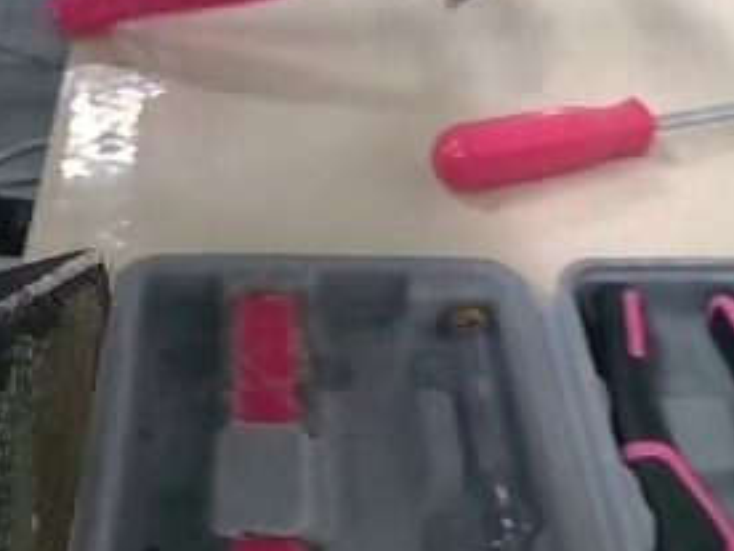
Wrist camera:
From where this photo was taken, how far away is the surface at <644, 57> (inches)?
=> Roughly 16.6 in.
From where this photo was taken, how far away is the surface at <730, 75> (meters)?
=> Roughly 0.415 m.
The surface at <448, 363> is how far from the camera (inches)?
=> Roughly 11.4 in.
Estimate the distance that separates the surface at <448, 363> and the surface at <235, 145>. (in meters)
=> Roughly 0.125 m.
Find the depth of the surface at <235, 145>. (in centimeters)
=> Roughly 36.7 cm.
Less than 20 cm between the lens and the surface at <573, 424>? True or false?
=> False.
